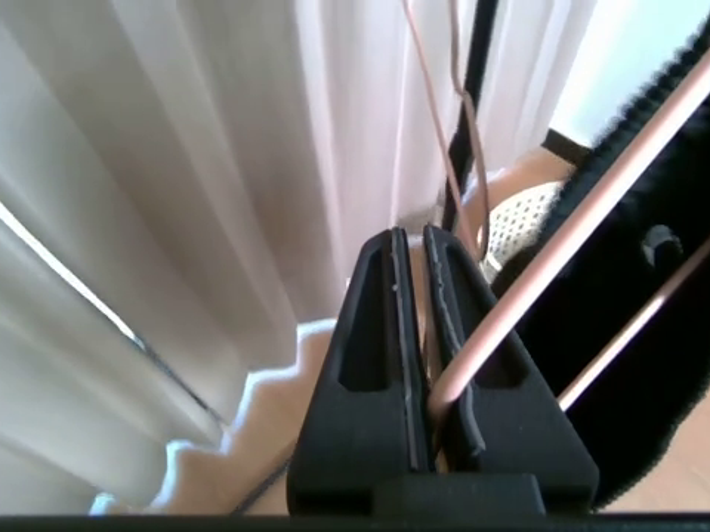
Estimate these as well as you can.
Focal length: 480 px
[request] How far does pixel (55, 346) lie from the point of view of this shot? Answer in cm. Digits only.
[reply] 67.2
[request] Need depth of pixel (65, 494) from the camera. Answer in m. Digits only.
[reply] 0.900
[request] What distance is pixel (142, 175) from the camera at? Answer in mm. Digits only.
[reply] 620
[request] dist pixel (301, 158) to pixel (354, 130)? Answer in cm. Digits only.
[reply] 10.6
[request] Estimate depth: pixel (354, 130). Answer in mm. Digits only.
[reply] 814
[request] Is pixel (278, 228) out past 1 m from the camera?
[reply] No
